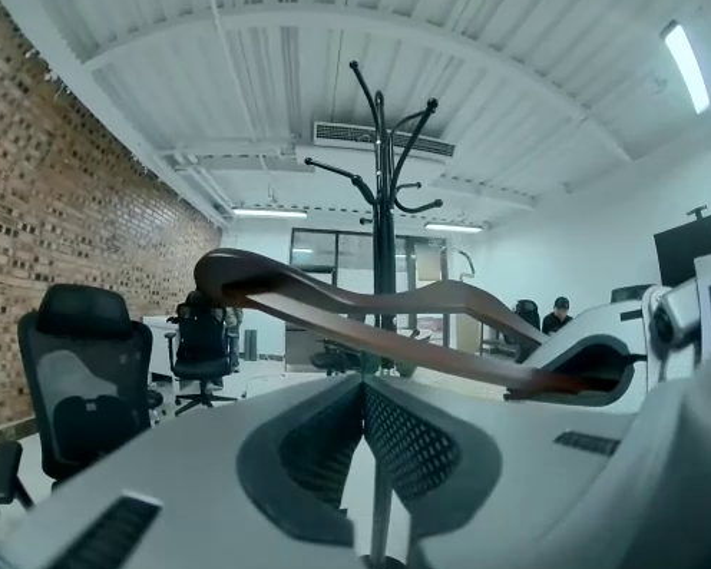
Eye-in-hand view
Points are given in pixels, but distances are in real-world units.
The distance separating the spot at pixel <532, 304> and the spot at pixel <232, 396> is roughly 14.3 feet.
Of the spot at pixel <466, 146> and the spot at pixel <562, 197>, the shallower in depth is the spot at pixel <466, 146>.
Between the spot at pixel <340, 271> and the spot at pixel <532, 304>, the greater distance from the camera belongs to the spot at pixel <340, 271>.
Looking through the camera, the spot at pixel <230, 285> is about 0.6 feet away.
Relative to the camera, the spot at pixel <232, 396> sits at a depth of 9.3 feet.
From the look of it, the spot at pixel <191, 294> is 8.6 feet from the camera.
